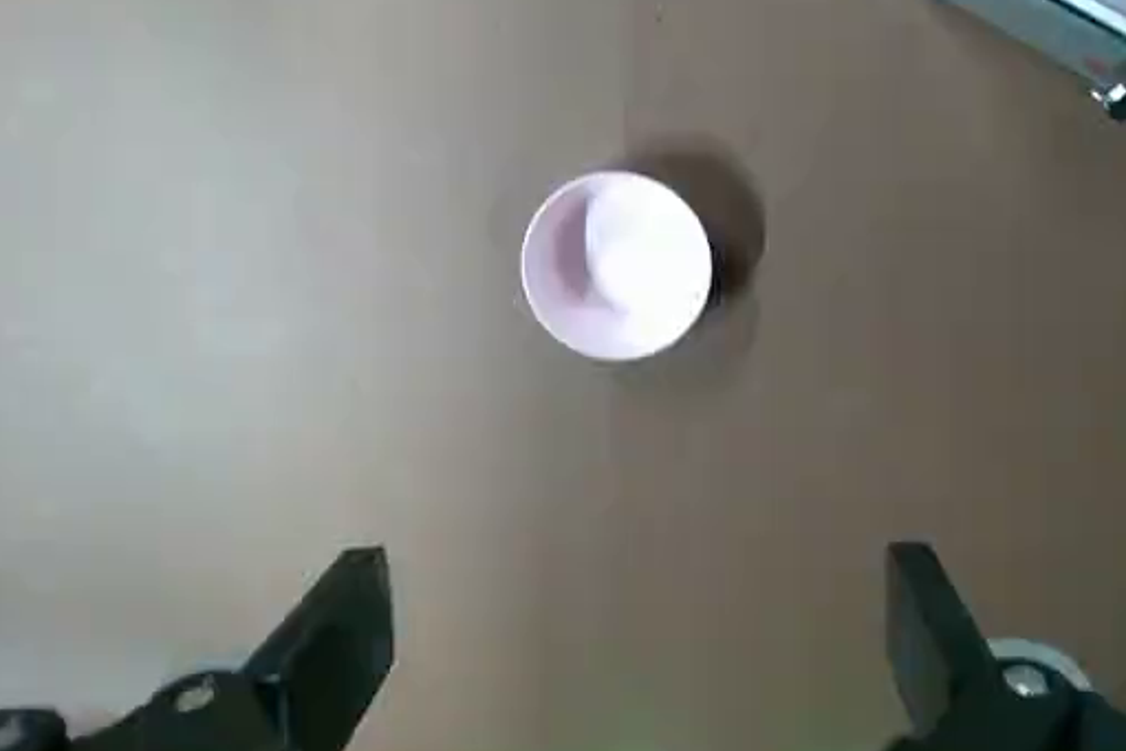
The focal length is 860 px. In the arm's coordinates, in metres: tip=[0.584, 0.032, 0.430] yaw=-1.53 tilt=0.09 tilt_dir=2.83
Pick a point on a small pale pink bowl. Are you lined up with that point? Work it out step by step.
Small pale pink bowl: pixel (604, 329)
Going straight down, the gripper lands at: (700, 217)
Offset right in the picture ≈ -0.064 m
Offset up in the picture ≈ -0.077 m
Picture right, in the arm's axes = (cos(yaw), sin(yaw)) = (cos(-1.53), sin(-1.53)) = (0.041, -0.999)
Picture up, in the arm's axes = (-sin(yaw), cos(yaw)) = (0.999, 0.041)
Move = offset right · picture right + offset up · picture up = -0.064 · (0.041, -0.999) + (-0.077) · (0.999, 0.041) = (-0.080, 0.061) m
Goal = tip + move = (0.584, 0.032) + (-0.080, 0.061) = (0.504, 0.093) m
Length of the move = √((-0.080)² + 0.061²) = 0.101 m
Lined up (within 0.02 m)? 0.101 ≥ 0.02, so no
